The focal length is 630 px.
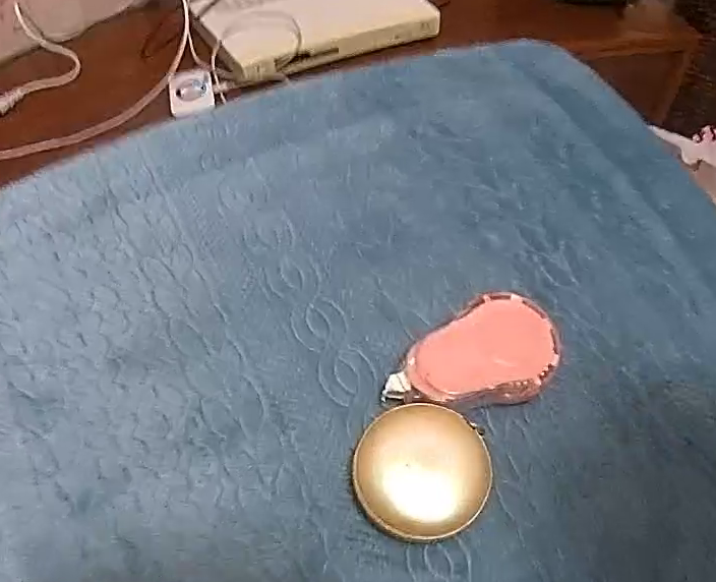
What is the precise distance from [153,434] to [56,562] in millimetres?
66

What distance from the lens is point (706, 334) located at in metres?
0.284

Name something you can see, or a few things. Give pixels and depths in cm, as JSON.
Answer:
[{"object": "white box", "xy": [321, 10], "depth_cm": 87.4}, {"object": "blue towel-covered table", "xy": [85, 423], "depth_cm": 24.3}, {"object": "round gold compact", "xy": [424, 479], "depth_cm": 22.2}, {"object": "pink teardrop-shaped correction tape", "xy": [484, 354], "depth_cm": 25.2}, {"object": "wooden sideboard", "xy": [109, 99], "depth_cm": 82.1}]

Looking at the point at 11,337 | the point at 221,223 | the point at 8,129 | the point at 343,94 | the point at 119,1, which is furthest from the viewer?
the point at 119,1

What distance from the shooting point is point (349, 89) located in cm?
36.6

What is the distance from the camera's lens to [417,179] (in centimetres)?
32.5

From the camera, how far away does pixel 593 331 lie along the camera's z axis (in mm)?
280

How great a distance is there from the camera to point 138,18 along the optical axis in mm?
941

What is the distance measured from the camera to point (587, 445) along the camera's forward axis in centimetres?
24.8

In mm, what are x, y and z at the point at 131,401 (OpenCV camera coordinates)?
(-96, 45, 250)

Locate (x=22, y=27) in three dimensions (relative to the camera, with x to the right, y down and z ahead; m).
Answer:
(-0.526, -0.473, 0.874)

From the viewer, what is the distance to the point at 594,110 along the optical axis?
37.0cm

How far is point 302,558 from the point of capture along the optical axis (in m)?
0.217

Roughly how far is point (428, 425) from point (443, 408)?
10 millimetres

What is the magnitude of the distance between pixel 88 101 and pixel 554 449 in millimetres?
813

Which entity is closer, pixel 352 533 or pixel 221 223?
pixel 352 533

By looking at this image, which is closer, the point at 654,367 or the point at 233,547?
the point at 233,547

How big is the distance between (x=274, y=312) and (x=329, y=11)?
73.7cm
